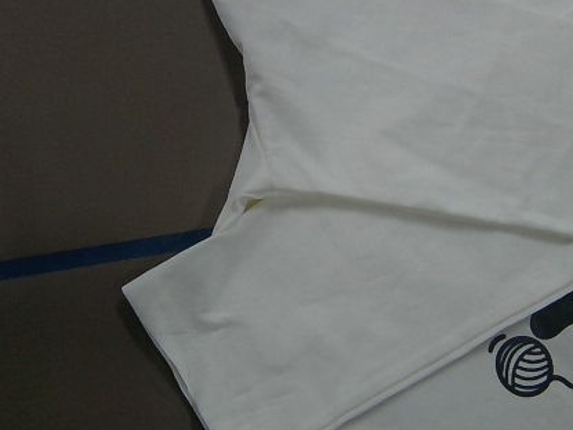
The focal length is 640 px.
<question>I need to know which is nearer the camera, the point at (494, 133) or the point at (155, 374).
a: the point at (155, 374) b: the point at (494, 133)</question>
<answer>a</answer>
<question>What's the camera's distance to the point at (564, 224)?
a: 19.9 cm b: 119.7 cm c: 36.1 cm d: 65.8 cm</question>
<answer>c</answer>
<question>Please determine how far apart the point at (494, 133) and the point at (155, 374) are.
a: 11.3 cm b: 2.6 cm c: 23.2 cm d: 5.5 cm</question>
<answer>c</answer>
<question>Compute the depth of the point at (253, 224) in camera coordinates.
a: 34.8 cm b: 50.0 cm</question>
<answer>a</answer>
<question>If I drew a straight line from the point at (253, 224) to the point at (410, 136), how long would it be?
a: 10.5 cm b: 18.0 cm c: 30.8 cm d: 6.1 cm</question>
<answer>a</answer>
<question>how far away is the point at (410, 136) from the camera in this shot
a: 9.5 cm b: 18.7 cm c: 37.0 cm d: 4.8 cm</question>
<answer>c</answer>
